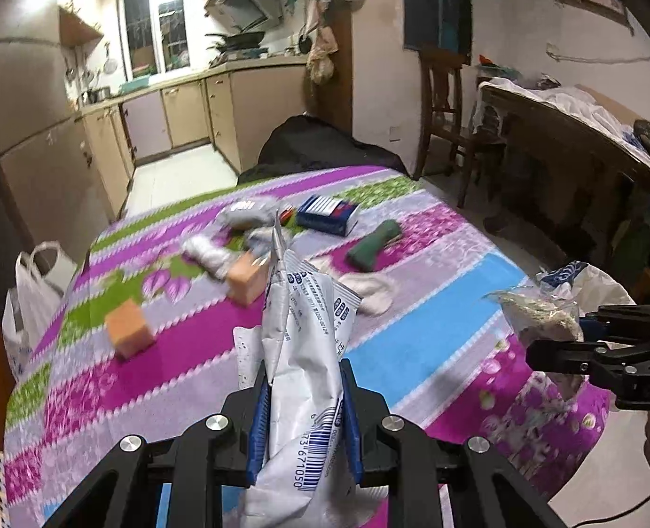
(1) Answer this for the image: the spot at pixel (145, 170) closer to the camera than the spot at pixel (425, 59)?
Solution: no
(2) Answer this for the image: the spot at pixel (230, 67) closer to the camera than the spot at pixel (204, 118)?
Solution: yes
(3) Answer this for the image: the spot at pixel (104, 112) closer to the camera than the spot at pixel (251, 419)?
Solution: no
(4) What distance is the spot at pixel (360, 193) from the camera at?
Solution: 47 cm, roughly.
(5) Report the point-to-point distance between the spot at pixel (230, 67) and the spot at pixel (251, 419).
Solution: About 166 cm apart.
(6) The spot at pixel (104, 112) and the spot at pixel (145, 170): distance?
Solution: ~105 cm
